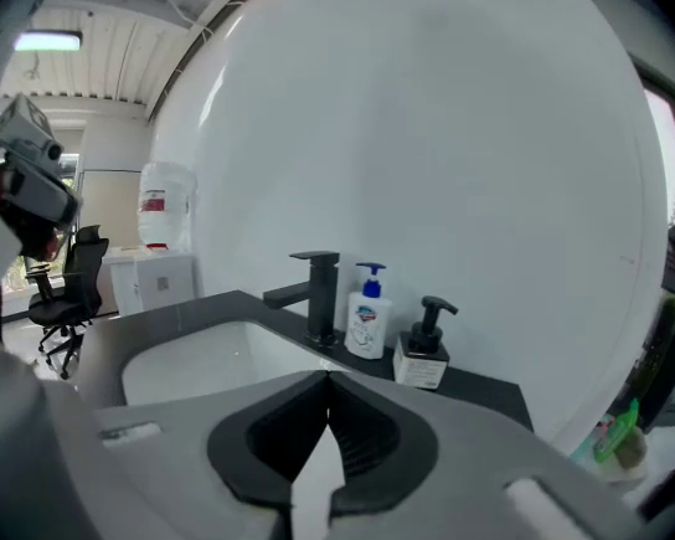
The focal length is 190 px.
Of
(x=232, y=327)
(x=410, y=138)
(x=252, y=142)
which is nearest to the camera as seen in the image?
(x=410, y=138)

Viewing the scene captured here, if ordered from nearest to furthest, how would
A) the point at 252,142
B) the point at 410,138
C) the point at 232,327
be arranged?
the point at 410,138, the point at 232,327, the point at 252,142

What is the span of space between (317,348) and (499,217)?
1.263ft

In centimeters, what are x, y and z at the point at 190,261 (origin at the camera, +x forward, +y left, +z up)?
(79.6, 74.7, 4.9)

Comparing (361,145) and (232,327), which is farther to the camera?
(232,327)

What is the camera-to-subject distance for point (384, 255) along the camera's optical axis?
34.5cm

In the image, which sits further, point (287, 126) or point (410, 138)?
point (287, 126)

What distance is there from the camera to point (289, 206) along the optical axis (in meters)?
0.449

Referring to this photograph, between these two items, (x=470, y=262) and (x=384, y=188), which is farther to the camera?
(x=384, y=188)

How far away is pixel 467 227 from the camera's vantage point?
10.48 inches

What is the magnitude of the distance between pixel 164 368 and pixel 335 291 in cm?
38.2

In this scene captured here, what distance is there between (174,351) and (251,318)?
191 mm

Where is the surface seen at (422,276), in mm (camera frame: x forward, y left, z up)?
(314, -150, -10)

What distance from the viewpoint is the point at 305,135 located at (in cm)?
39.8

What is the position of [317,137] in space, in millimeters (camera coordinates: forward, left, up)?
(384, 45, 312)

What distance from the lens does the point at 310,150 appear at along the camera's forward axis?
15.64 inches

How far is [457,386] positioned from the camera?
0.774ft

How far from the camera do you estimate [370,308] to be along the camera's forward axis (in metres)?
0.292

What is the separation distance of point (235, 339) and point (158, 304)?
678 millimetres

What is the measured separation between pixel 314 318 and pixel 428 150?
0.370 m

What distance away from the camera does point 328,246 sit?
40.5 centimetres

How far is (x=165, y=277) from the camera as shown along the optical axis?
2.288ft

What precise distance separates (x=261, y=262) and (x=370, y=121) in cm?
45.7
